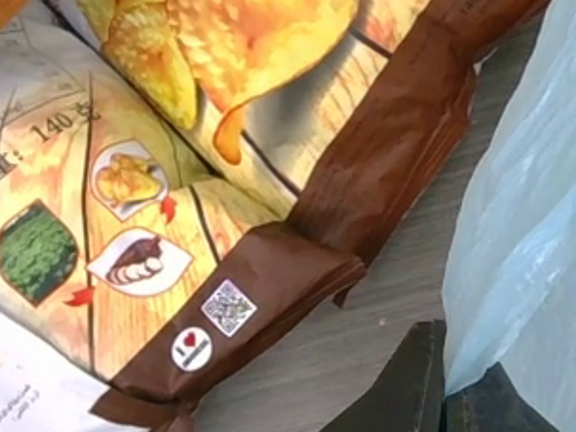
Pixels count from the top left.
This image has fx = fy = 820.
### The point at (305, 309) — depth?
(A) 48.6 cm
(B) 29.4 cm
(B) 29.4 cm

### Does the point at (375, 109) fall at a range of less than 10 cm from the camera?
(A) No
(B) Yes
(A) No

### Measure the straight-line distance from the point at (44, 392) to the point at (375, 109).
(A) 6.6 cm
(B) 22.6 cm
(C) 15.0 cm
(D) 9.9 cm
(C) 15.0 cm

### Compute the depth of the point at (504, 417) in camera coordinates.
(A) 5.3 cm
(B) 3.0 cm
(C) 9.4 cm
(C) 9.4 cm

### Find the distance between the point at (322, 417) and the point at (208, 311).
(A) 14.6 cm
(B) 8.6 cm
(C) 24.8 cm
(B) 8.6 cm

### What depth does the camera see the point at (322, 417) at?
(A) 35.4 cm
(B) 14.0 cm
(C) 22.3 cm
(A) 35.4 cm

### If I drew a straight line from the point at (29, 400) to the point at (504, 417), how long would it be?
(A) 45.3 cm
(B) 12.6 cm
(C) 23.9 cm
(C) 23.9 cm

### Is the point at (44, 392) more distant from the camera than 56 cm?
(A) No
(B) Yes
(A) No

